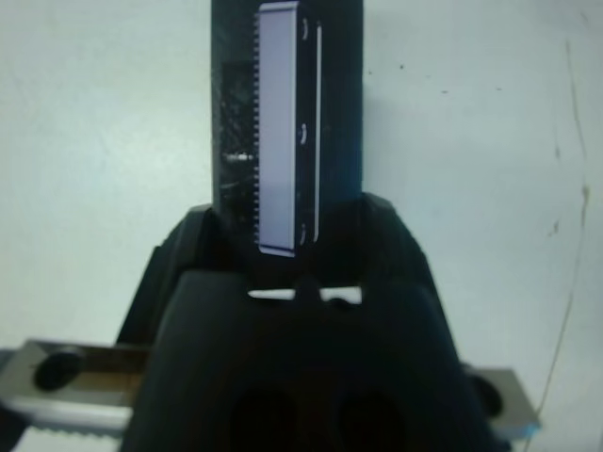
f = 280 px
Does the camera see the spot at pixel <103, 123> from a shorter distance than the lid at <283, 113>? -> No
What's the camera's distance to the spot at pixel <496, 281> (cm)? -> 18.0 cm from the camera.
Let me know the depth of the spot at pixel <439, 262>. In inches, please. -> Looks like 7.1 in.
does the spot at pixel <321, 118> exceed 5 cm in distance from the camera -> Yes
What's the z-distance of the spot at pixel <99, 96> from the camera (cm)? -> It's 17.3 cm away.
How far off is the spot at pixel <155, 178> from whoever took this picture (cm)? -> 17.5 cm or so.
